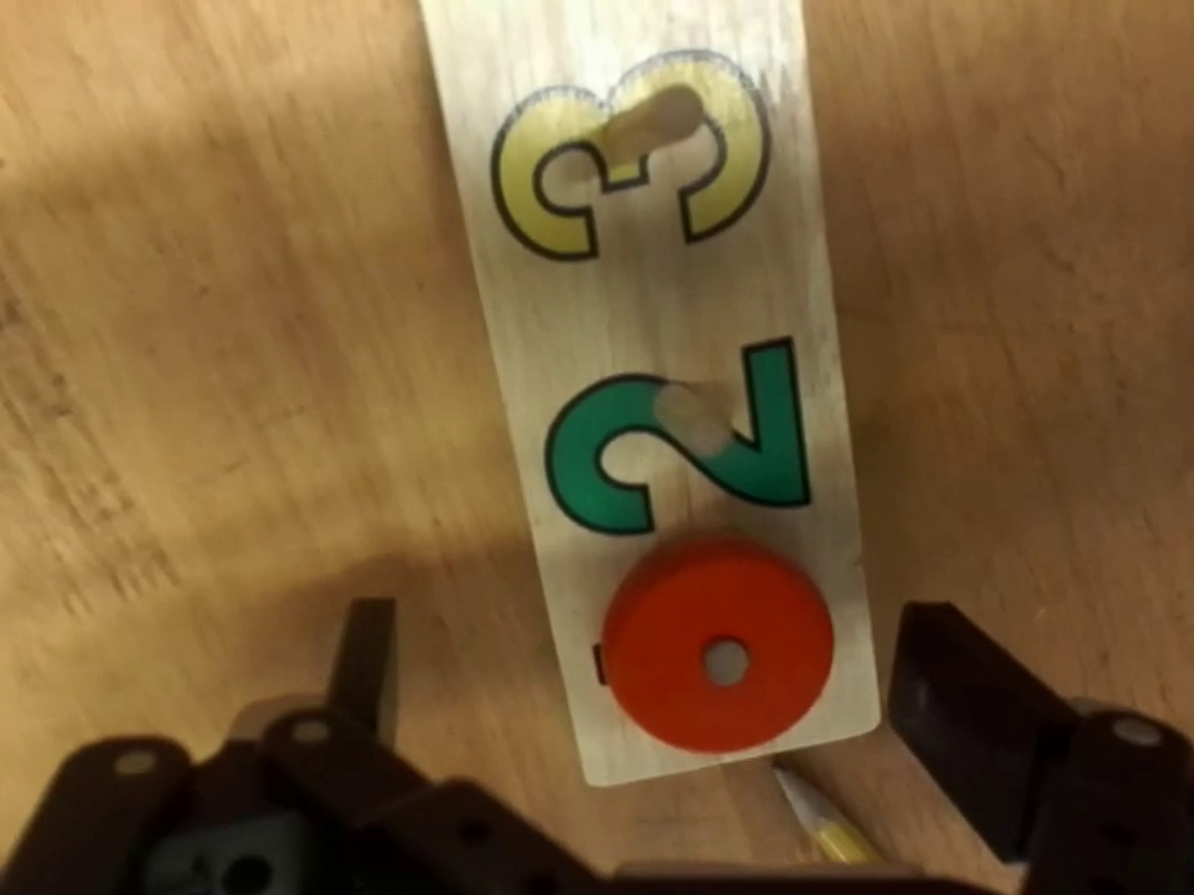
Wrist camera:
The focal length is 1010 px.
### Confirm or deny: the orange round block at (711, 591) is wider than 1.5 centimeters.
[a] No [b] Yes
b

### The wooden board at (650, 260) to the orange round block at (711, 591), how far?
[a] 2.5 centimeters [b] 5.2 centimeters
b

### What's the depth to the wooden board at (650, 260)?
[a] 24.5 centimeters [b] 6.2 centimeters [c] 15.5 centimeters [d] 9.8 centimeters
c

